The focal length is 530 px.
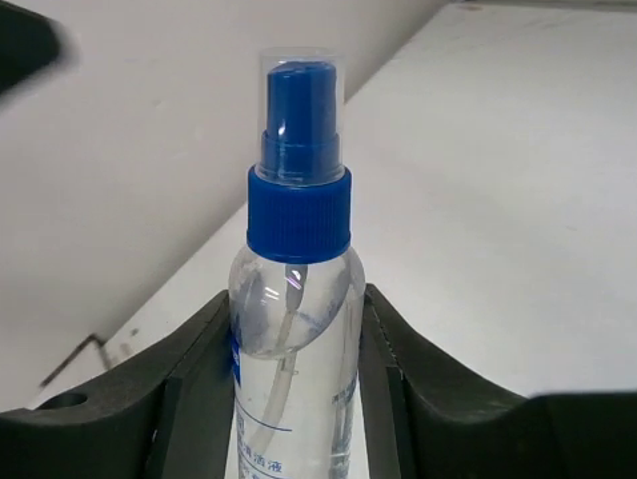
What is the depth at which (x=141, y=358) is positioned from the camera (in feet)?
0.310

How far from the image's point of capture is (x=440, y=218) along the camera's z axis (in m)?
0.526

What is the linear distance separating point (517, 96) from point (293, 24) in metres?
0.314

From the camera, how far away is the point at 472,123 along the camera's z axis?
586 mm

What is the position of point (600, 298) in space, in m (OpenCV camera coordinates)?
(0.213, 0.044, 0.396)

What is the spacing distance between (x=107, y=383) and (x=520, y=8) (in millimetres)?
732

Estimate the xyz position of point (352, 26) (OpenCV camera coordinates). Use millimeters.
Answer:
(49, -307, 751)

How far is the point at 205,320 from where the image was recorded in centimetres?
11.4

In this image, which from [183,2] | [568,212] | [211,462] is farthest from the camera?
[183,2]

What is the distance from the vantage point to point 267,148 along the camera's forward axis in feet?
0.359

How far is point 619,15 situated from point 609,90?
121 mm

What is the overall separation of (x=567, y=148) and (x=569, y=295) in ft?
0.527

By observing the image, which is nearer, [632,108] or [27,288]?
[632,108]

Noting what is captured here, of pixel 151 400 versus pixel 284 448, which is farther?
pixel 284 448

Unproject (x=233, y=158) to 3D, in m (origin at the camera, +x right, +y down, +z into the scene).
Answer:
(-0.117, -0.113, 0.728)

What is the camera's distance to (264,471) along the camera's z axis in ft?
0.449

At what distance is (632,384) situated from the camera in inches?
13.79

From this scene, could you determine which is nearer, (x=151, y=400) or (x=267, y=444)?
(x=151, y=400)

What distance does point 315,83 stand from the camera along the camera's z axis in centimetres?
10.3

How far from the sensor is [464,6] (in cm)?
74.6

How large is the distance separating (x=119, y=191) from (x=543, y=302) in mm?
506

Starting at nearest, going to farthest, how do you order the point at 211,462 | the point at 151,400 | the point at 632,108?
the point at 151,400
the point at 211,462
the point at 632,108

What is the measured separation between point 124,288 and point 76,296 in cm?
6.1
